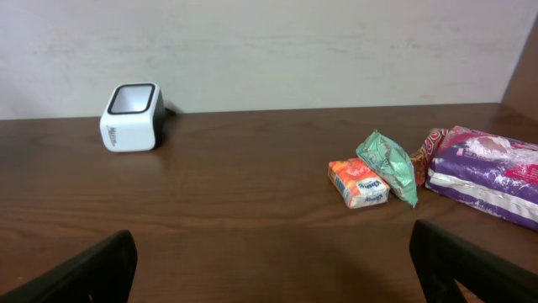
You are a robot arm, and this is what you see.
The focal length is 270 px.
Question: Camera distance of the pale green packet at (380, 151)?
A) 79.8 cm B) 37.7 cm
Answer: B) 37.7 cm

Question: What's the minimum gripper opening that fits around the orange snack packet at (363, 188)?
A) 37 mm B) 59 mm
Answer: B) 59 mm

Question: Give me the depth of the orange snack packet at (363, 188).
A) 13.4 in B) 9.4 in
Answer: A) 13.4 in

